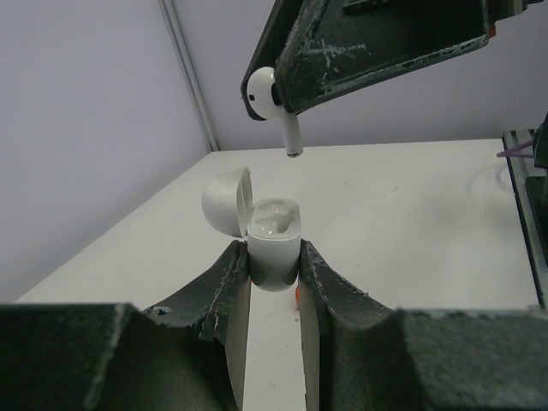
From the camera's viewpoint, the farther of pixel (15, 200) and pixel (284, 100) is pixel (15, 200).
Measured from the camera, the farther of pixel (477, 174) and pixel (429, 128) is pixel (429, 128).
Pixel (119, 107) and pixel (15, 200) sit about 11.1 inches from each other.
The z-distance from the camera to pixel (405, 152) is 26.8 inches.
The z-distance from the camera to pixel (119, 107) is 28.4 inches.
The direct distance between pixel (449, 79) and pixel (405, 152) works out to 6.6 inches.
From where the picture was taken, pixel (449, 79) is about 26.1 inches away.
